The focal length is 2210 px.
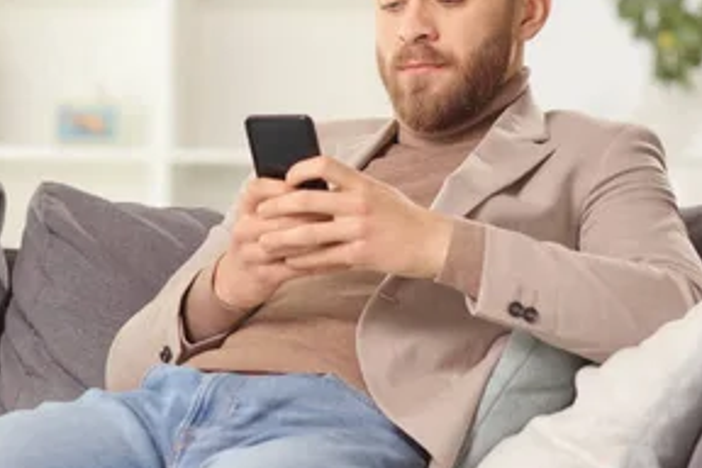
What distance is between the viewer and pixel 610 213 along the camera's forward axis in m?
2.33

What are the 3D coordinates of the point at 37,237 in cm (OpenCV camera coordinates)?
(-39, 0, 276)

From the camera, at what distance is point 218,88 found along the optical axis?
521 cm

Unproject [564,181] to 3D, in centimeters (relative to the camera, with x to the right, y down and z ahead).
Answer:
(23, -6, 239)

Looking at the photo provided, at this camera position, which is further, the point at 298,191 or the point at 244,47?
the point at 244,47

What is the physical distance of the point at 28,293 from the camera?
274cm

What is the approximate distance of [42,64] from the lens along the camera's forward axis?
17.3ft

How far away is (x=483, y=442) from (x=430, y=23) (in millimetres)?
495

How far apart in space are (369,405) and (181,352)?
24cm

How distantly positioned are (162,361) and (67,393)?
270 millimetres

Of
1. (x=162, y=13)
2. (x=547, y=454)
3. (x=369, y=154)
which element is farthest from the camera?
(x=162, y=13)

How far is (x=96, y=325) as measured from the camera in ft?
8.78

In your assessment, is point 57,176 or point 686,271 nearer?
point 686,271

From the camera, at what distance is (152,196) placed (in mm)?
5085

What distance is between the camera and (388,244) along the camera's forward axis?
2160 mm

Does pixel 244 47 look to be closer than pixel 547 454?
No

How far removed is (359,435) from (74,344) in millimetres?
580

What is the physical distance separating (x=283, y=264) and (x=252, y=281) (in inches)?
1.8

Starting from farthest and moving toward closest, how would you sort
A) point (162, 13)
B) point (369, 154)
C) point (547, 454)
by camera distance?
point (162, 13) → point (369, 154) → point (547, 454)

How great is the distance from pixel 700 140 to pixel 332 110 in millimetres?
852

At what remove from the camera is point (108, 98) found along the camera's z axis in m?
5.24

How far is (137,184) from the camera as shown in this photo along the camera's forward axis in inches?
206

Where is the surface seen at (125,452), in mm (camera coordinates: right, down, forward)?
(-224, 217, 2181)
